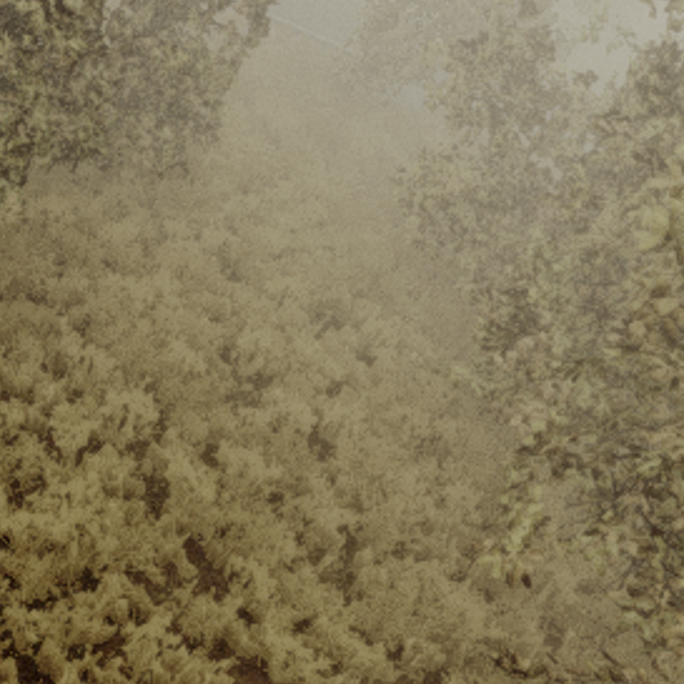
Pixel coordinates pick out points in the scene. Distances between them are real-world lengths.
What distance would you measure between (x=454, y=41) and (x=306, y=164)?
12.2 ft

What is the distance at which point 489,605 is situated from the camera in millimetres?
7503

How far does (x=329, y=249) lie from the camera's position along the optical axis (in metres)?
12.8

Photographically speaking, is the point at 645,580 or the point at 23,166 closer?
the point at 645,580

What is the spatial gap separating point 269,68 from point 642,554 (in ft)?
46.4

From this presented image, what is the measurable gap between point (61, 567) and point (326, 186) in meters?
9.44

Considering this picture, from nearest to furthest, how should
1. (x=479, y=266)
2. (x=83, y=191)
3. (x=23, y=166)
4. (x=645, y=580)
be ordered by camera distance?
(x=645, y=580) < (x=23, y=166) < (x=83, y=191) < (x=479, y=266)

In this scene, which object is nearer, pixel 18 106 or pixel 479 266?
pixel 18 106

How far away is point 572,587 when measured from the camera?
7910mm

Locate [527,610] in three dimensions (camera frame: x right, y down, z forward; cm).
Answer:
(165, 249, 758)

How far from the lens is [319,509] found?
25.2ft

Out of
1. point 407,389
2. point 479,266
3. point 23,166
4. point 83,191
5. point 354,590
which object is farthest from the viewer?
point 479,266

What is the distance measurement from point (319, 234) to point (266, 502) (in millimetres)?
6014

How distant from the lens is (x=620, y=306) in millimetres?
8766

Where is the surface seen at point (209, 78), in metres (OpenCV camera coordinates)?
(-1.87, -3.51, 11.14)

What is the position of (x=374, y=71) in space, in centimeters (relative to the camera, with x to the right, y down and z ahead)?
(53, -583, 1879)

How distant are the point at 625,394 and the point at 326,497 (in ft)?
9.68

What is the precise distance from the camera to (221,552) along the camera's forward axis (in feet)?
22.5

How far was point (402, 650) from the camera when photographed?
7.09m

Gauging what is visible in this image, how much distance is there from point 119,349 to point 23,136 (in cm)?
231

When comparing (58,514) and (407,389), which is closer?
(58,514)

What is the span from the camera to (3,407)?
672cm

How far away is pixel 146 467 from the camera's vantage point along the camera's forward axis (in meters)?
7.48
